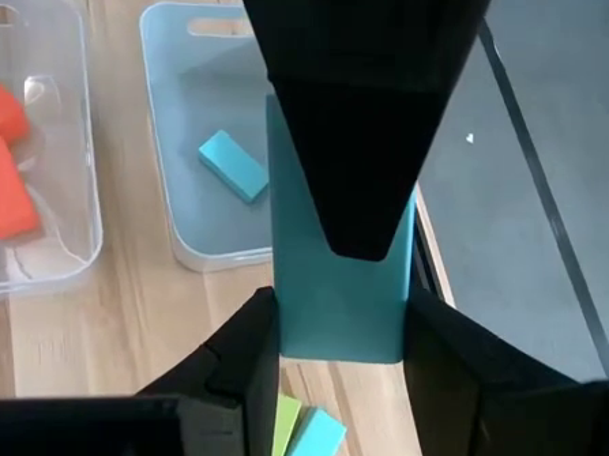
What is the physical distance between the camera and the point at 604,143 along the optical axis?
2.02m

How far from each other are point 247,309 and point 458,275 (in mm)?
1518

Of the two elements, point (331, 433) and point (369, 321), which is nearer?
point (369, 321)

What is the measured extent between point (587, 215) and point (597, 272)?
243 mm

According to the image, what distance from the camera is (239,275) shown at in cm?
36.2

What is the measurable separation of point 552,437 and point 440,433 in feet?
0.10

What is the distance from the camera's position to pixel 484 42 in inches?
76.88

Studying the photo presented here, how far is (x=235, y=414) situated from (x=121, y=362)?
0.29m

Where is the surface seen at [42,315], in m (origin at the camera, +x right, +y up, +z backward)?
(-0.184, -0.061, -0.304)

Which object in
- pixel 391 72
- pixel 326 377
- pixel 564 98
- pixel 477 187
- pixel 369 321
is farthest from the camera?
pixel 564 98

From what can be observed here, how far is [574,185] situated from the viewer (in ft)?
6.10

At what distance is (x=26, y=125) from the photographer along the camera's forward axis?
1.056 ft

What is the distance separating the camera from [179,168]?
1.211 ft

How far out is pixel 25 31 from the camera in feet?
1.02

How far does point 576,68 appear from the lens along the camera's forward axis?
6.987 ft

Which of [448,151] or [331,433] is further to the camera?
[448,151]

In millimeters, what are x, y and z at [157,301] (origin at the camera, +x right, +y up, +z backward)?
(-112, -56, -334)

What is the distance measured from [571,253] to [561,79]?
0.87 meters

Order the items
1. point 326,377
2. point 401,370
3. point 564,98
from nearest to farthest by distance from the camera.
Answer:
point 326,377 → point 401,370 → point 564,98

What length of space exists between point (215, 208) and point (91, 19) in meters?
0.20

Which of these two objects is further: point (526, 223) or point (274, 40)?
point (526, 223)

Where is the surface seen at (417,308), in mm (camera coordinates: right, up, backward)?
(23, -17, -92)

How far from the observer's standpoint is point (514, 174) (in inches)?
69.15
